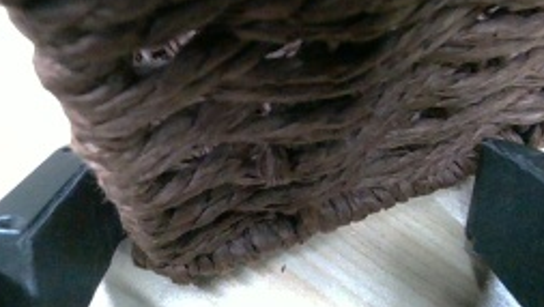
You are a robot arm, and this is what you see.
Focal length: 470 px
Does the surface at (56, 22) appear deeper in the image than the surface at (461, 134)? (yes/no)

No

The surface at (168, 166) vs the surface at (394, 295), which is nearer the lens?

The surface at (168, 166)

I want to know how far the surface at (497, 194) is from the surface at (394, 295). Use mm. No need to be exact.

32 mm

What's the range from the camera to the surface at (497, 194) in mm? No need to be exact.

83 mm

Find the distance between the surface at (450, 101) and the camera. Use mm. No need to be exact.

71 mm

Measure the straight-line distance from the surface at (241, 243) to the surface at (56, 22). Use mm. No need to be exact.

54 mm

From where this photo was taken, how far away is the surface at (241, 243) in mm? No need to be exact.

80 mm

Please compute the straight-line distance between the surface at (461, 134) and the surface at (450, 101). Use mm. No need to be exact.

12 mm

